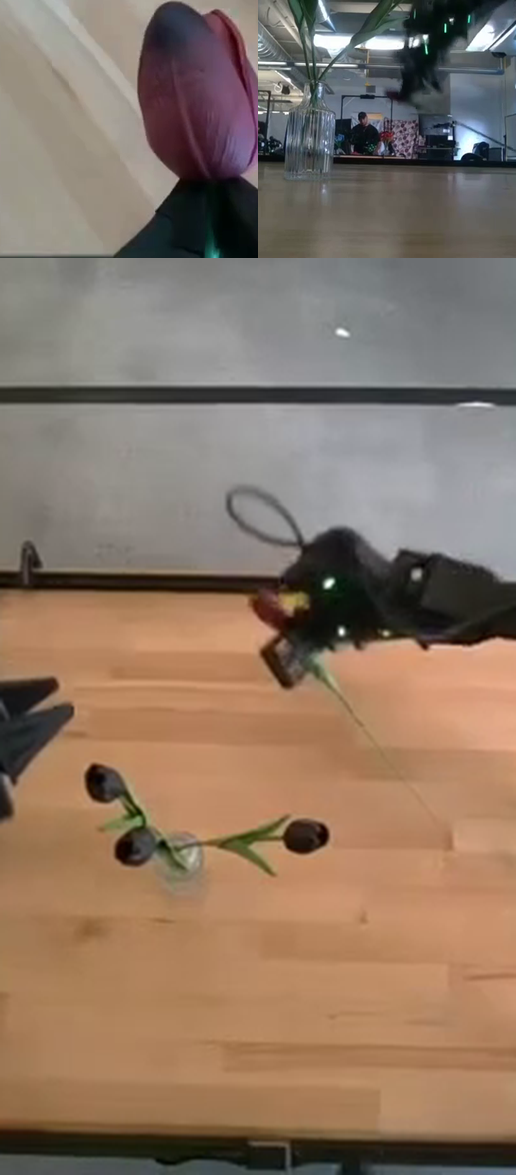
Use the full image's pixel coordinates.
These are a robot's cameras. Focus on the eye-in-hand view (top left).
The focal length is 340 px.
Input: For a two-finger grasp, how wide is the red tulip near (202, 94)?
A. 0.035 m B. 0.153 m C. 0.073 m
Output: A
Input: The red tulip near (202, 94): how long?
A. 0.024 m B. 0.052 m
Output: B
